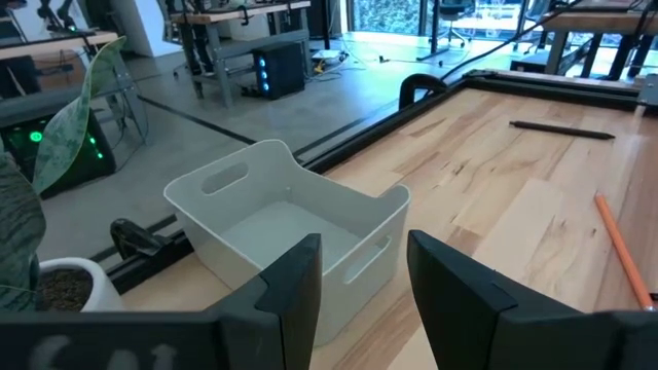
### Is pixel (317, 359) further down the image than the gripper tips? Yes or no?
yes

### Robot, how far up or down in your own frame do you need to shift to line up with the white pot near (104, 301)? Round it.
down by 0.09 metres

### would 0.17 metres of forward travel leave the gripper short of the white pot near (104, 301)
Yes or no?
no

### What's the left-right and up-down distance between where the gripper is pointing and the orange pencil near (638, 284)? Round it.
right by 0.24 metres / down by 0.11 metres

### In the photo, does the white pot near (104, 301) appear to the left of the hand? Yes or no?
yes

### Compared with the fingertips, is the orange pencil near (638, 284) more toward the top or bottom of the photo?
bottom

